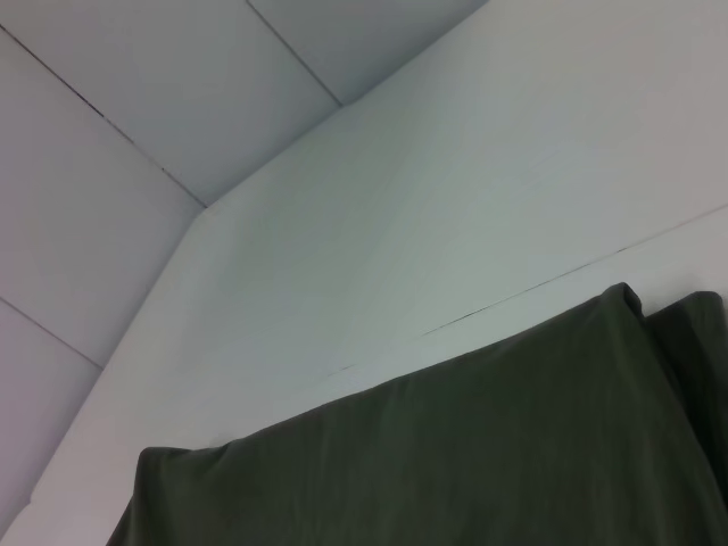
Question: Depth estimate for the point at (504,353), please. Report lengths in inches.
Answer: 16.4 inches

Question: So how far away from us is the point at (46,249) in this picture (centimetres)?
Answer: 107.0 centimetres

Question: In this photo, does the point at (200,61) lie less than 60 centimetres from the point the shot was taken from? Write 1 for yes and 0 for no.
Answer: 0

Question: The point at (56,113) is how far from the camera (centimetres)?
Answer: 115.4 centimetres

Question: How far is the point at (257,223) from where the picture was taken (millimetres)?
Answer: 985 millimetres

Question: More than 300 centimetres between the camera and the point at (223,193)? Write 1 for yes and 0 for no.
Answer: 0

